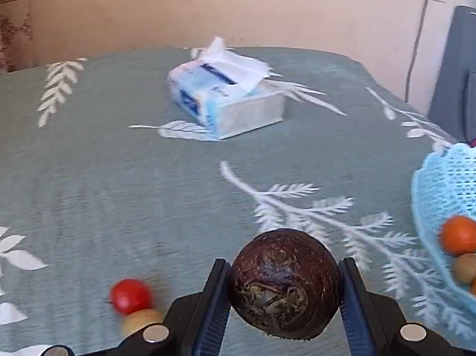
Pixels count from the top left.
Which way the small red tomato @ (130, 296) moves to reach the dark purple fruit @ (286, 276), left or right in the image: right.
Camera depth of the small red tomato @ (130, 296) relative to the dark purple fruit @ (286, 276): farther.
